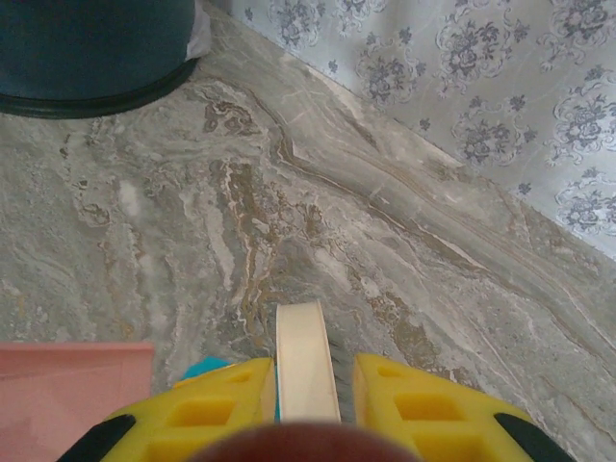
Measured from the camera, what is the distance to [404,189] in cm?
34.5

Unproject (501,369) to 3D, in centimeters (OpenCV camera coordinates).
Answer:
(13.8, 9.9, 26.8)

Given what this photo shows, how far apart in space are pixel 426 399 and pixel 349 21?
0.374m

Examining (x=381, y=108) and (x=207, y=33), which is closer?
(x=207, y=33)

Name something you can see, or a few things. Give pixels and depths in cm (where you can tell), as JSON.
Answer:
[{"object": "table", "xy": [385, 241], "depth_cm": 30.7}, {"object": "dark bin", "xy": [87, 48], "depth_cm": 26.8}, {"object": "paper scraps", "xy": [205, 367]}, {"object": "pink dustpan", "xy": [72, 390], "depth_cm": 19.9}, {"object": "cream flat handle", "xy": [306, 351]}]

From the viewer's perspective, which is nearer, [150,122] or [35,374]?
[35,374]

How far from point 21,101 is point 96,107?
50 mm

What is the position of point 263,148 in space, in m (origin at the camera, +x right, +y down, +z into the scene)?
(-0.040, -0.073, 0.331)

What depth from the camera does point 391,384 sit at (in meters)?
0.075

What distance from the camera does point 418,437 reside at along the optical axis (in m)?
0.058

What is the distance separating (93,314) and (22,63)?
0.184 metres

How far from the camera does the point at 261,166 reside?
31.9 cm

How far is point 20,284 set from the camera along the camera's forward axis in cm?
22.2

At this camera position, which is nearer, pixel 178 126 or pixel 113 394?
pixel 113 394

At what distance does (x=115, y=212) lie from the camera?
26.3 cm

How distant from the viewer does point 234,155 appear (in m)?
0.318

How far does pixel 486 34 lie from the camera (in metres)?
0.306

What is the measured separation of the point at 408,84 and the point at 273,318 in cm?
26.4
